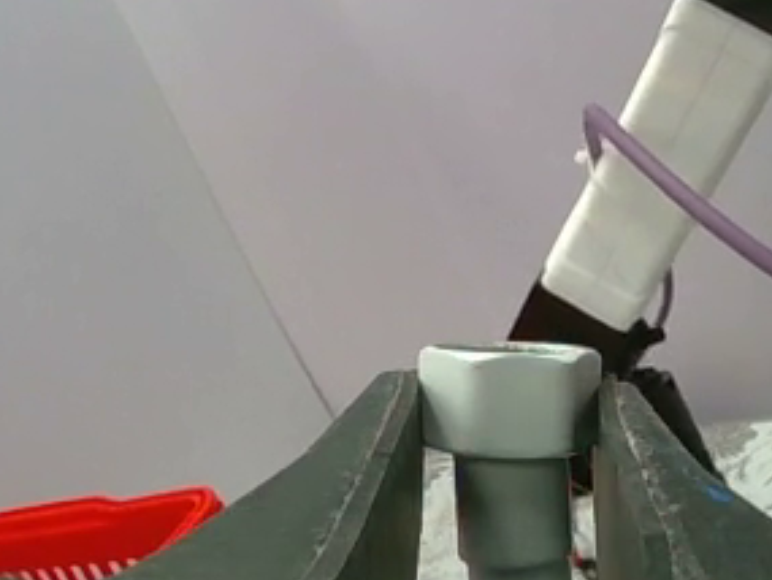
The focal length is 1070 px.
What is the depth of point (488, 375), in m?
0.135
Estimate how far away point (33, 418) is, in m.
0.834
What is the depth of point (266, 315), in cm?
106.5
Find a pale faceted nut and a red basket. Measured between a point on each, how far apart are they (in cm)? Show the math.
Pale faceted nut: pixel (499, 399), depth ≈ 13.5 cm
Red basket: pixel (66, 546), depth ≈ 62.3 cm
Offset across the image ≈ 30.1 cm
Depth offset = 62.3 - 13.5 = 48.8 cm
Straight-line distance = sqrt(offset across the image^2 + depth offset^2) = sqrt(30.1^2 + 48.8^2) = 57.3 cm
